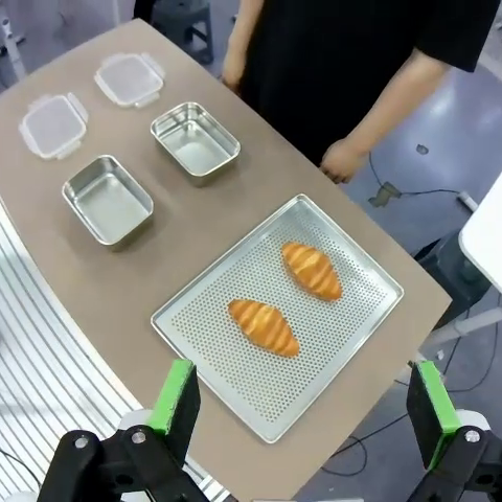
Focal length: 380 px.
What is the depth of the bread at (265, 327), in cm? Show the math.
True size ≈ 12.3 cm
Edges: (245, 299), (286, 356)
Apparent size = sqrt((286 - 245)^2 + (356 - 299)^2) = 70 px
Depth = focal length * true size / apparent size = 380 * 12.3 / 70 = 66.8 cm
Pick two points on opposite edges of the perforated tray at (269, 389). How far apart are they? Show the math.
True size ≈ 30.6 cm
Edges: (223, 255), (338, 370)
Apparent size = sqrt((338 - 223)^2 + (370 - 255)^2) = 163 px
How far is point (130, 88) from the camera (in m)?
0.807
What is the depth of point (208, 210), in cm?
74.2
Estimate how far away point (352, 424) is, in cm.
65.3
